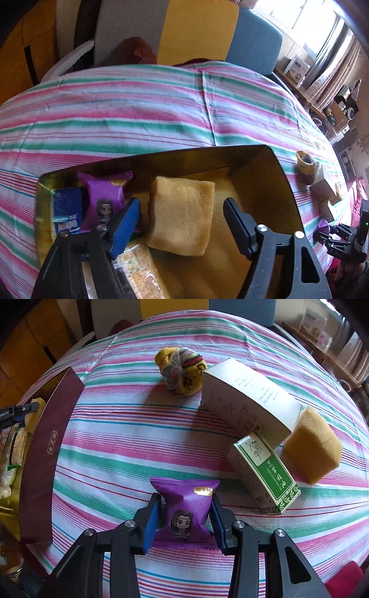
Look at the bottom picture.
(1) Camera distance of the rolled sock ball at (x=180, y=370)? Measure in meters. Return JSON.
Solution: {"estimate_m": 0.129}
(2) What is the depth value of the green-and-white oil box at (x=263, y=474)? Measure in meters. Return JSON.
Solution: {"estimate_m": 0.097}
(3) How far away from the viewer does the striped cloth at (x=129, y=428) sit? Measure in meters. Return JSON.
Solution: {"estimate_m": 0.152}
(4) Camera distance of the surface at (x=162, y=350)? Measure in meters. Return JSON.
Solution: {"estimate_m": 0.124}
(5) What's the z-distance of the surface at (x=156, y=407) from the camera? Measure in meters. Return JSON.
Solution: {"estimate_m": 0.161}
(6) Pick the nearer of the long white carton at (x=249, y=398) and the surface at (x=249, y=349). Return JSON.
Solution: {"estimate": "long white carton at (x=249, y=398)"}
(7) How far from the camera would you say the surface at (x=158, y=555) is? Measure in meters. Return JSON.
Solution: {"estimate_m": 0.103}
